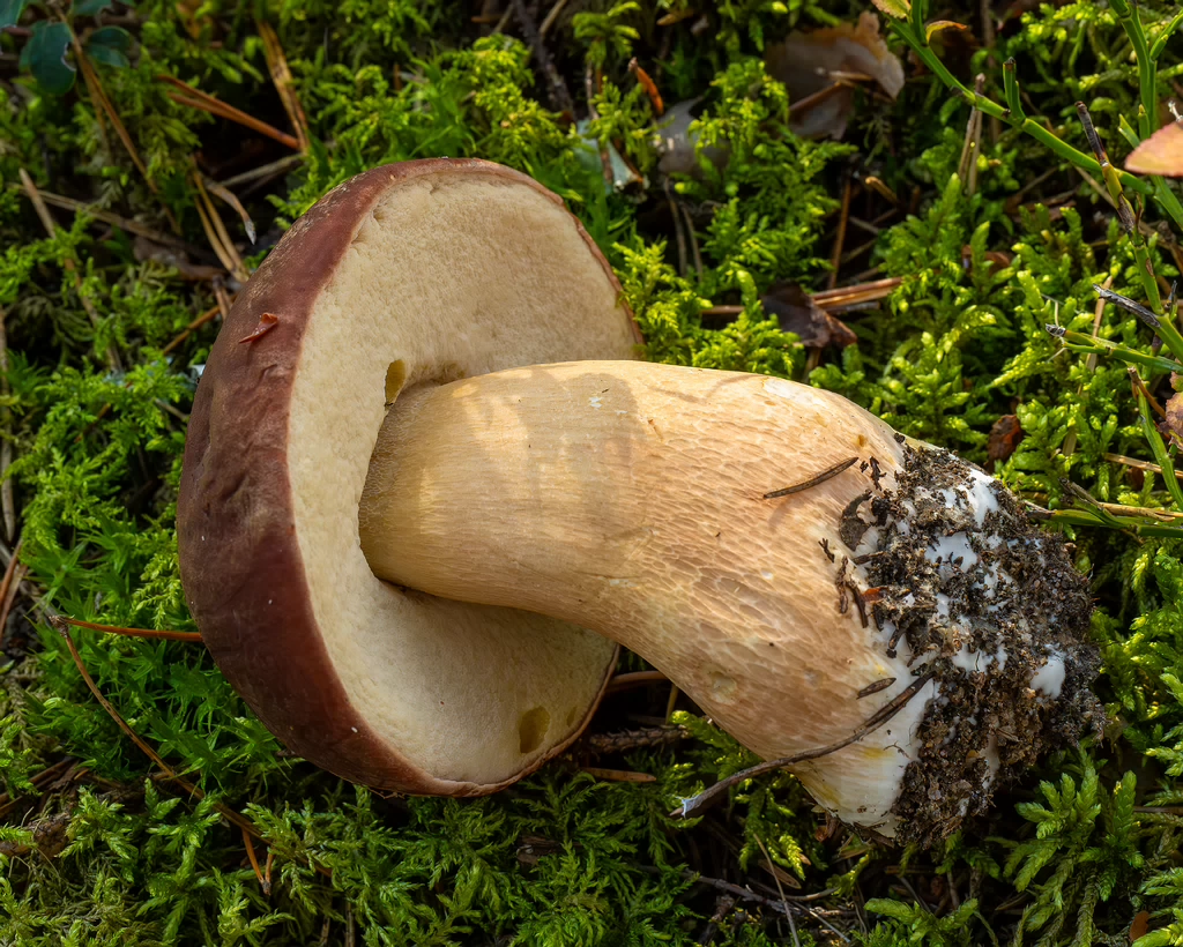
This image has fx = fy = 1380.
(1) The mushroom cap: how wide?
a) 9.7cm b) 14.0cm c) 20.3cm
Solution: a) 9.7cm
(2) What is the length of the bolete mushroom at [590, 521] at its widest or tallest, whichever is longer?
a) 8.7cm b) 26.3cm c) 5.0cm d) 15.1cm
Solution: d) 15.1cm
